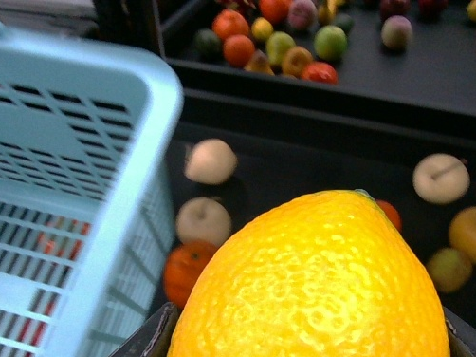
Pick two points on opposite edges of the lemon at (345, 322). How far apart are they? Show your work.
Actual size ≈ 5.7 cm
Edges: (177, 322), (445, 322)
Apparent size = 445 - 177 = 268 px
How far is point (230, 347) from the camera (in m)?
0.07
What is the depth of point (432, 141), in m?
0.67
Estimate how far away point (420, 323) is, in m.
0.07
